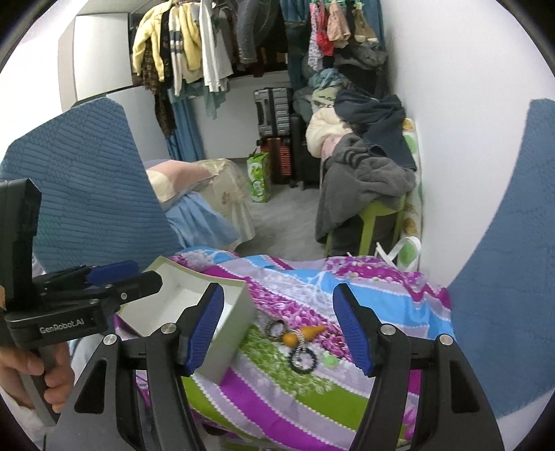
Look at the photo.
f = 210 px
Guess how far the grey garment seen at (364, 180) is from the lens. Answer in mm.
673
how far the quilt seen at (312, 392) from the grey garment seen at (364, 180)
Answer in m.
0.641
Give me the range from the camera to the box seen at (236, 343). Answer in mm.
339
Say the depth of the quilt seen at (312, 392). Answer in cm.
27.9
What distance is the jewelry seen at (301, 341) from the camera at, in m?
0.343
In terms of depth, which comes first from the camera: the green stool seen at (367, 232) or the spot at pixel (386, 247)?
green stool seen at (367, 232)
